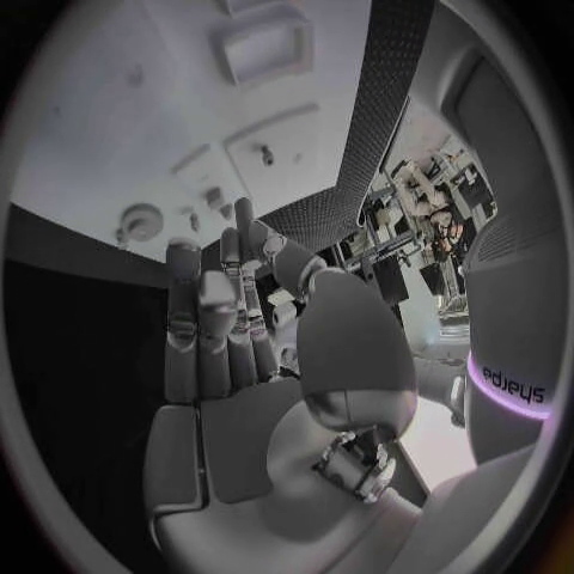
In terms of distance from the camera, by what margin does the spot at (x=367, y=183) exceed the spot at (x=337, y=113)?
174 millimeters
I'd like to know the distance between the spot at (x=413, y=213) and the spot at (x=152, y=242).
2824 millimeters
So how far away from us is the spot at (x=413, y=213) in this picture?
1838 millimeters
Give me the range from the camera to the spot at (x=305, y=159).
204 millimeters
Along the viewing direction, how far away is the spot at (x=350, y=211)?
420 millimeters
